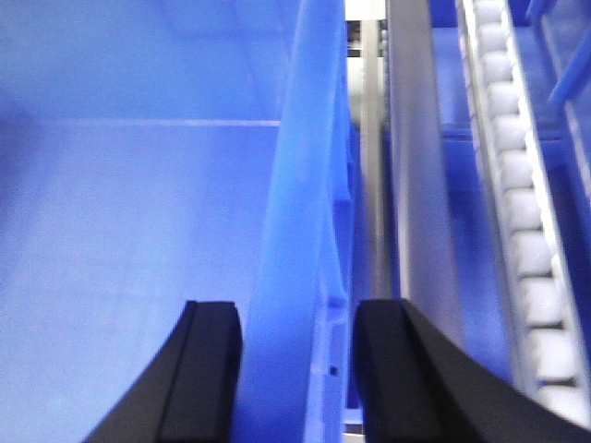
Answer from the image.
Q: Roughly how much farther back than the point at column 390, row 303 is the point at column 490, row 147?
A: 27.5 centimetres.
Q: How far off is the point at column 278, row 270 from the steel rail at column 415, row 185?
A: 22.4 centimetres.
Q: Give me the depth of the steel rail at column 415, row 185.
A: 32.2 centimetres.
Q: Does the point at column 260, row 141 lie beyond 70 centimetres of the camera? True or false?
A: False.
